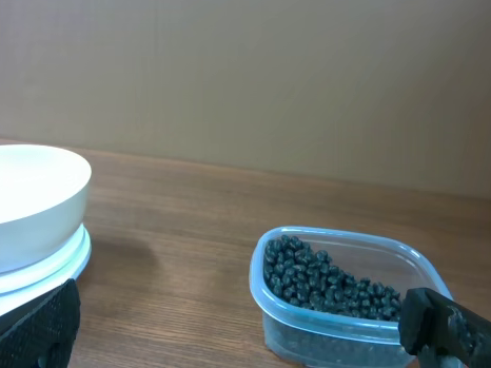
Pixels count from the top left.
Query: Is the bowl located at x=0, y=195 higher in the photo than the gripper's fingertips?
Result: yes
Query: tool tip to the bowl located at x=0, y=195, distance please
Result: 0.386 m
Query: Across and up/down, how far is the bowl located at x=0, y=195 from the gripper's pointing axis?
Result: left: 0.271 m, down: 0.101 m
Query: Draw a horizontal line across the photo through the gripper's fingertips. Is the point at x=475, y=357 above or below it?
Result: below
